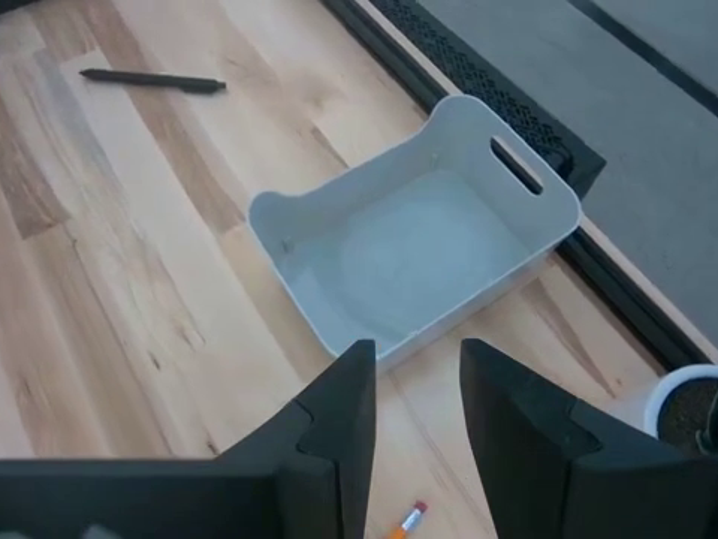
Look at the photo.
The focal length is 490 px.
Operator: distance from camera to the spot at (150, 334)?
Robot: 36.7 centimeters.
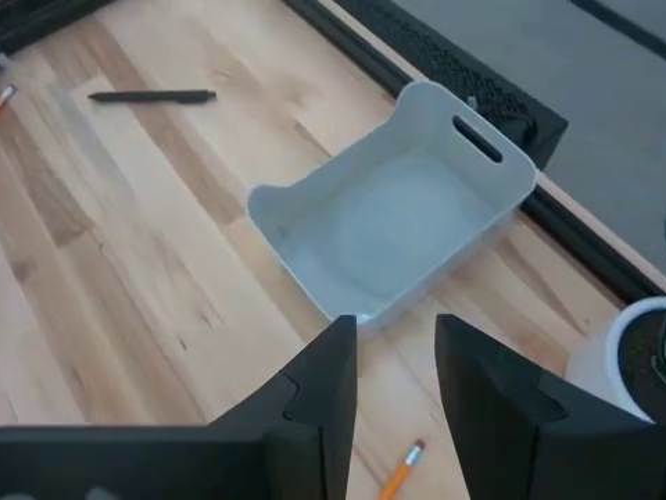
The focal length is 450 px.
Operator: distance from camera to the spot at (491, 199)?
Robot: 40.2 centimeters.
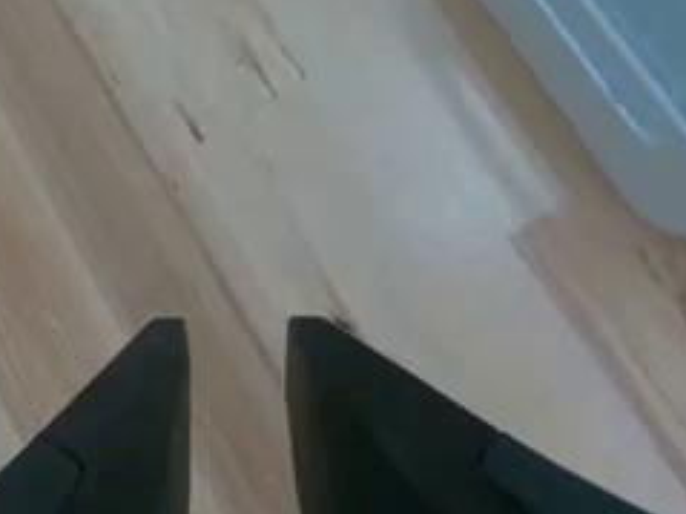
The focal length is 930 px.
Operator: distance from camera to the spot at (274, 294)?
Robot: 28.0 centimeters.
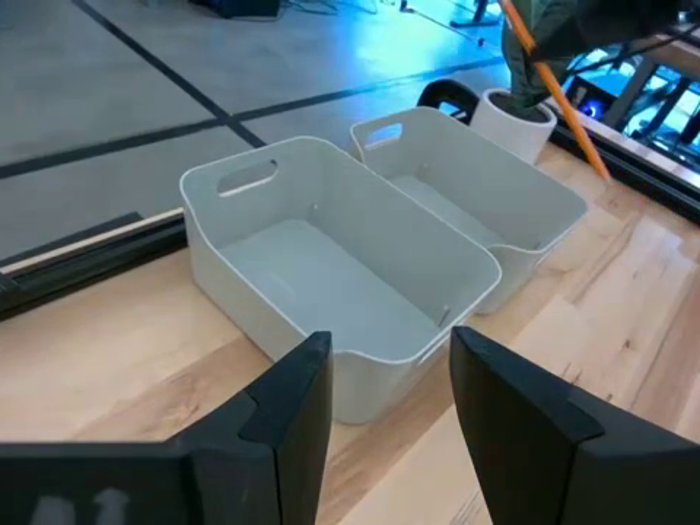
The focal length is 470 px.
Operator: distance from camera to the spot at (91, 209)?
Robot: 162.9 centimeters.
